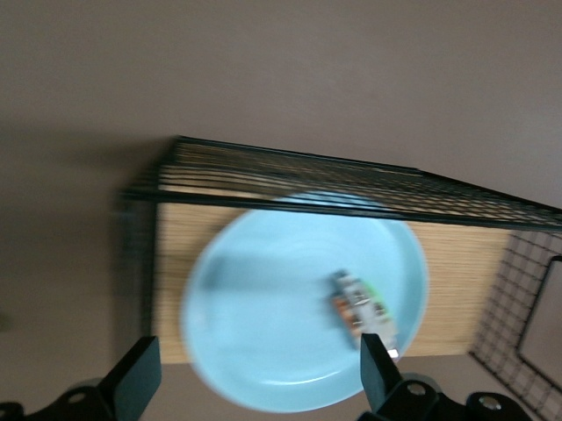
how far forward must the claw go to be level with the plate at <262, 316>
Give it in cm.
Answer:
10.2 centimetres
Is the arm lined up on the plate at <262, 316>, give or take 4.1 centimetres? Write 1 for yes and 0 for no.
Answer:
1
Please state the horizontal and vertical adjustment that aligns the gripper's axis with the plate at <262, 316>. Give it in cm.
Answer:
left by 0.6 centimetres, down by 2.7 centimetres
